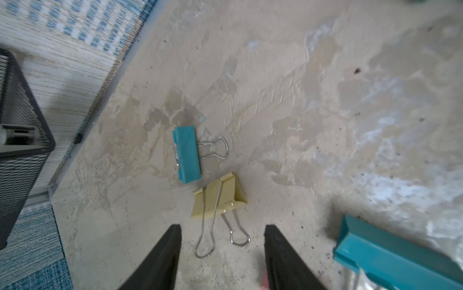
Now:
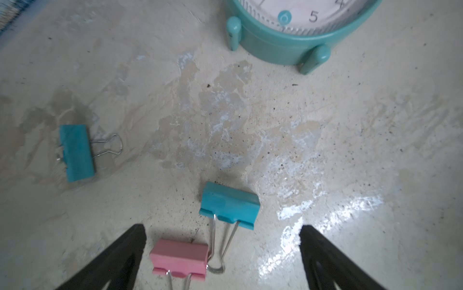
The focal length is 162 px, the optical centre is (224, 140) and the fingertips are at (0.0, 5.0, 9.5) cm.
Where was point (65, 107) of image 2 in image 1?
[176, 107]
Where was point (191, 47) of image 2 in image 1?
[329, 15]
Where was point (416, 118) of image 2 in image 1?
out of view
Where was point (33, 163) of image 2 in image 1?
[153, 157]
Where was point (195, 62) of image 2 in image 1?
[336, 38]
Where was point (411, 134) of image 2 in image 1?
out of view
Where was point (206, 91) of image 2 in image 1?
[352, 80]
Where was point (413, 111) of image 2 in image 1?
out of view
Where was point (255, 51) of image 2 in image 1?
out of view
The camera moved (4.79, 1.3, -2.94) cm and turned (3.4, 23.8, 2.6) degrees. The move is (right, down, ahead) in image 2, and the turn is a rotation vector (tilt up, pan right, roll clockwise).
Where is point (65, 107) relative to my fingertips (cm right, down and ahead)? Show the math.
In image 1: (176, 107)
Lens distortion: small
With the camera's turn undone = (176, 107) rotated by (-3.4, -23.8, -2.6) degrees = (86, 114)
Shift in x = 86 - 65 = 21 px
Pixels from centre = 86 - 224 = -138 px
Depth = (focal length * move right - pixels from centre * move ahead) / shift = (162 * 4.79 - (-138) * (-2.94)) / 21 = (775.98 - 405.72) / 21 = 370.26 / 21 = 17.6 cm
Right of the camera: about -17.3 cm
Down from the camera: about -3.4 cm
Offset = (right, down, depth) - fingertips = (-17.3, -3.4, 17.6) - (0.0, 5.0, 9.5) = (-17.3, -8.4, 8.1) cm
Between the fingers? no
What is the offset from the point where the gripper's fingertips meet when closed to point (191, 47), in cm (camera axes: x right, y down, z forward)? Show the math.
In image 1: (329, 15)
Lens distortion: small
With the camera's turn undone = (329, 15) rotated by (-3.4, -23.8, -2.6) degrees = (244, 43)
Shift in x = 244 - 191 = 53 px
Pixels from centre = 244 - 224 = 20 px
Depth = (focal length * move right - pixels from centre * move ahead) / shift = (162 * 4.79 - 20 * (-2.94)) / 53 = (775.98 - (-58.8)) / 53 = 834.78 / 53 = 15.8 cm
Right of the camera: about -3.1 cm
Down from the camera: about -8.5 cm
Offset = (right, down, depth) - fingertips = (-3.1, -8.5, 15.8) - (0.0, 5.0, 9.5) = (-3.1, -13.5, 6.3) cm
Between the fingers? no
